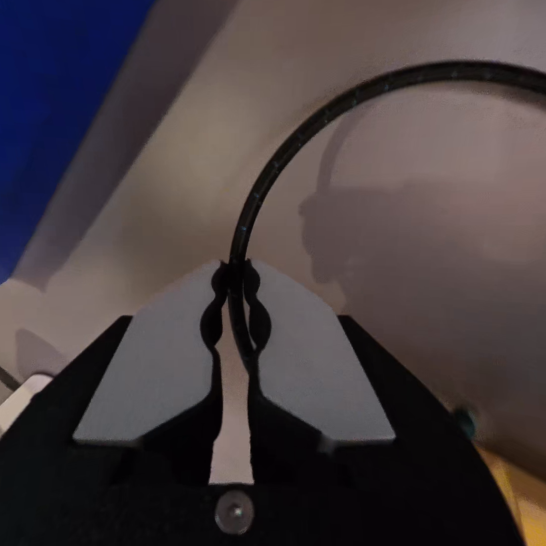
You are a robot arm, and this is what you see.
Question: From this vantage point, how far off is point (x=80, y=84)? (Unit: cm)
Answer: approximately 15.6 centimetres

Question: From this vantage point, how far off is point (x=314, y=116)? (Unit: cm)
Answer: approximately 14.0 centimetres

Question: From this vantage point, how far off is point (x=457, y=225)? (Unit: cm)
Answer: approximately 19.3 centimetres

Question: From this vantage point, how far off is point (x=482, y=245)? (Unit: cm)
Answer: approximately 19.5 centimetres

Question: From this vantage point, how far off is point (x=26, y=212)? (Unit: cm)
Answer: approximately 20.2 centimetres

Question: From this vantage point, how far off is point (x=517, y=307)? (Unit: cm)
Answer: approximately 20.7 centimetres

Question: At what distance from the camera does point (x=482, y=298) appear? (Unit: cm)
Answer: approximately 20.9 centimetres

